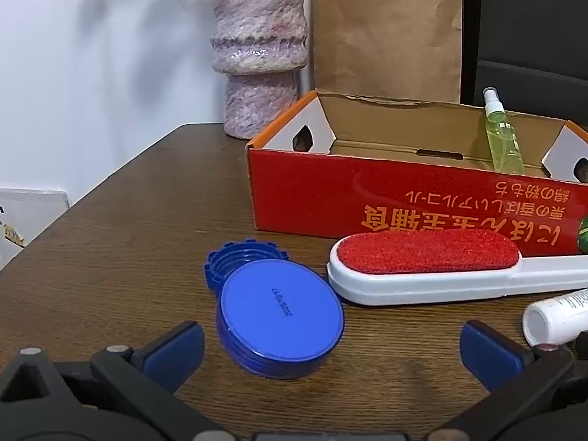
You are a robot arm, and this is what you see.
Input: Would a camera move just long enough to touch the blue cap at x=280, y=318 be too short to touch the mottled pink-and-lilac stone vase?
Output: yes
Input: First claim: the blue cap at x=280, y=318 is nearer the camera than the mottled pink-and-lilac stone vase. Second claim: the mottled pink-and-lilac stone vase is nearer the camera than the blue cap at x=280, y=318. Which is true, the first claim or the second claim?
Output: the first claim
